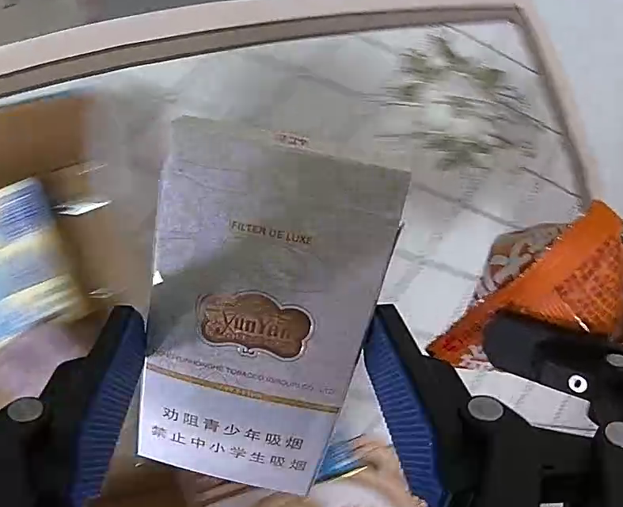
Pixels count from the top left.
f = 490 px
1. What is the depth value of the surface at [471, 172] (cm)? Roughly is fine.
41 cm or so.
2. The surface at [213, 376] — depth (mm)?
The surface at [213, 376] sits about 123 mm away.
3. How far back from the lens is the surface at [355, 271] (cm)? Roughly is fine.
I'd estimate 12 cm.
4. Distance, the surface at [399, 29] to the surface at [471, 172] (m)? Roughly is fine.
Best guess: 0.15 m.
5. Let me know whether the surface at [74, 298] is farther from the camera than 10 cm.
Yep
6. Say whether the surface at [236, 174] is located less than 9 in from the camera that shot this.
Yep
